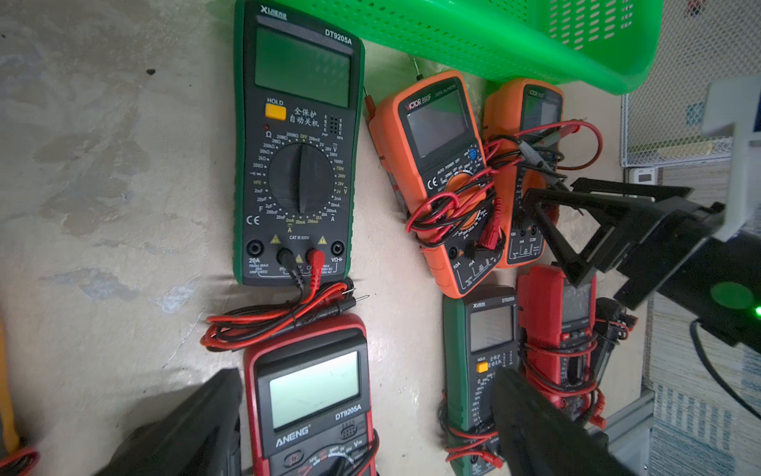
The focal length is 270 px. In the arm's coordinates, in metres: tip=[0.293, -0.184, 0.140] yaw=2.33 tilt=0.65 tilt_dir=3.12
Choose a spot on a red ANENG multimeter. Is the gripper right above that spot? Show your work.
Red ANENG multimeter: at (307, 375)
Where the gripper would land: (301, 308)
Gap right in the picture ≈ 0.002 m
Gap up in the picture ≈ -0.041 m
Picture right, in the arm's axes = (cos(yaw), sin(yaw)) = (cos(2.33), sin(2.33)) = (-0.688, 0.725)
Picture up, in the arm's axes = (-sin(yaw), cos(yaw)) = (-0.725, -0.688)
Move = gap right × picture right + gap up × picture up = 0.002 × (-0.688, 0.725) + (-0.041) × (-0.725, -0.688) = (0.028, 0.030) m
New position = tip + move = (0.293, -0.184) + (0.028, 0.030) = (0.321, -0.154) m
Distance to move = √(0.028² + 0.030²) = 0.041 m
Lined up (within 0.02 m)? 0.041 ≥ 0.02, so no
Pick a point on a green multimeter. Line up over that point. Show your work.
Green multimeter: at (299, 60)
Where the gripper would land: (301, 308)
Gap right in the picture ≈ 0.000 m
Gap up in the picture ≈ 0.152 m
Picture right, in the arm's axes = (cos(yaw), sin(yaw)) = (cos(2.33), sin(2.33)) = (-0.688, 0.725)
Picture up, in the arm's axes = (-sin(yaw), cos(yaw)) = (-0.725, -0.688)
Move = gap right × picture right + gap up × picture up = 0.000 × (-0.688, 0.725) + 0.152 × (-0.725, -0.688) = (-0.110, -0.105) m
New position = tip + move = (0.293, -0.184) + (-0.110, -0.105) = (0.183, -0.289) m
Distance to move = √((-0.110)² + (-0.105)²) = 0.152 m
Already lined up (within 0.02 m)? 0.152 ≥ 0.02, so no
